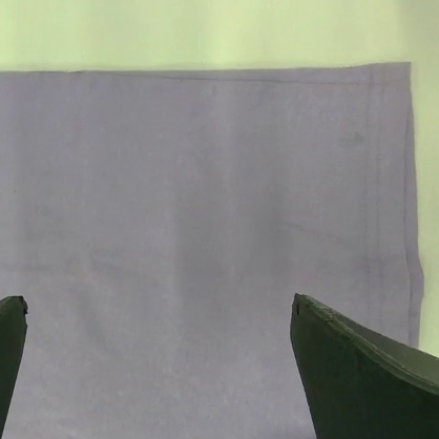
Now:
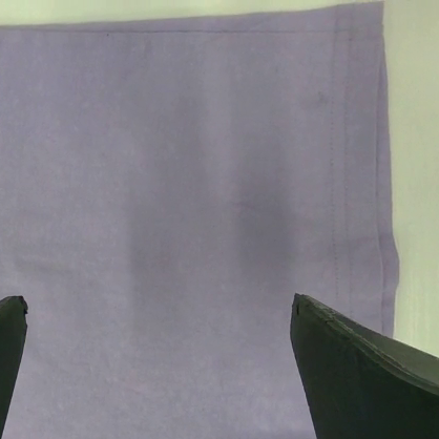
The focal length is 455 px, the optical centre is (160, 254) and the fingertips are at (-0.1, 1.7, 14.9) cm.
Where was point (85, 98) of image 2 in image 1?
[160, 130]
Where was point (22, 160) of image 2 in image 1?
[104, 178]
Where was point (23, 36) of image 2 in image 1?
[112, 79]
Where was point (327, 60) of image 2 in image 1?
[362, 107]
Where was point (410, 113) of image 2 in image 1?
[433, 153]
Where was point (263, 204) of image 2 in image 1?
[305, 223]
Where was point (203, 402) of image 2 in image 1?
[246, 396]
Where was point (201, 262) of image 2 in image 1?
[250, 270]
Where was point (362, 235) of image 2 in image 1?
[392, 253]
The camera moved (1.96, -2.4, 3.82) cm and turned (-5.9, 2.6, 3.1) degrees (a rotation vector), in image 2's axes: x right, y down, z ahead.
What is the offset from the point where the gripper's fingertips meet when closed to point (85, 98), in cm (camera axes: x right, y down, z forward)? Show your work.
In image 1: (160, 130)
Lens distortion: small
Without the rotation = (160, 130) rotated by (5.9, -2.6, -3.1) degrees = (131, 79)
Parallax in x = 131 - 85 = 46 px
Pixels from centre = 131 - 160 = -29 px
Depth = (focal length · move right - pixels from centre · move ahead) / parallax = (455 · 1.96 - (-29) · 3.82) / 46 = (891.8 - (-110.78)) / 46 = 1002.58 / 46 = 21.8 cm
Right of the camera = (x - centre x) · depth / focal length = (85 - 160) · 21.8 / 455 = -3.6 cm
Down from the camera = (y - centre y) · depth / focal length = (98 - 254) · 21.8 / 455 = -7.5 cm
Offset = (right, down, depth) - fingertips = (-3.6, -7.5, 21.8) - (-0.1, 1.7, 14.9) = (-3.5, -9.2, 6.9) cm
If I closed now, would that point be between the fingertips? no
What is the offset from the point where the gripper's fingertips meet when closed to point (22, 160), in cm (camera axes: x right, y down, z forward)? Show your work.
In image 1: (104, 178)
Lens distortion: small
Without the rotation = (104, 178) rotated by (5.9, -2.6, -3.1) degrees = (76, 132)
Parallax in x = 76 - 22 = 54 px
Pixels from centre = 76 - 160 = -84 px
Depth = (focal length · move right - pixels from centre · move ahead) / parallax = (455 · 1.96 - (-84) · 3.82) / 54 = (891.8 - (-320.88)) / 54 = 1212.68 / 54 = 22.5 cm
Right of the camera = (x - centre x) · depth / focal length = (22 - 160) · 22.5 / 455 = -6.8 cm
Down from the camera = (y - centre y) · depth / focal length = (160 - 254) · 22.5 / 455 = -4.6 cm
Offset = (right, down, depth) - fingertips = (-6.8, -4.6, 22.5) - (-0.1, 1.7, 14.9) = (-6.7, -6.3, 7.6) cm
If I closed now, would that point be between the fingertips? no
